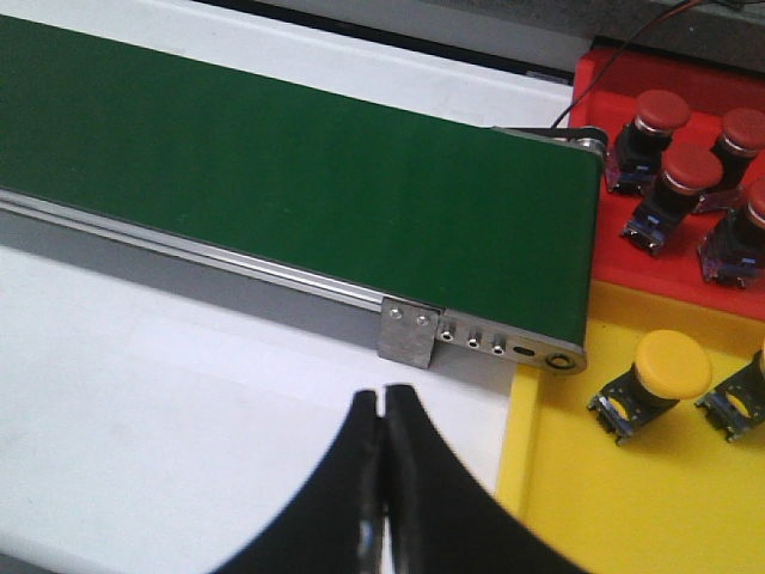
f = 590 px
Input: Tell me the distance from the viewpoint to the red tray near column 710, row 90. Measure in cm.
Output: 50.9 centimeters
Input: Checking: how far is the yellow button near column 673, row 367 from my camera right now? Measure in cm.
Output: 29.7 centimeters
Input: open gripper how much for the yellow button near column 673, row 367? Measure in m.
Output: 0.036 meters
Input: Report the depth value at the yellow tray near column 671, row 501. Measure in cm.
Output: 33.5 centimeters
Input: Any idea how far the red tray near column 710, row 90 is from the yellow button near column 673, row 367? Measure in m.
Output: 0.325 meters
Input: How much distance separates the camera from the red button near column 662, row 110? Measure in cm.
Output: 41.0 centimeters
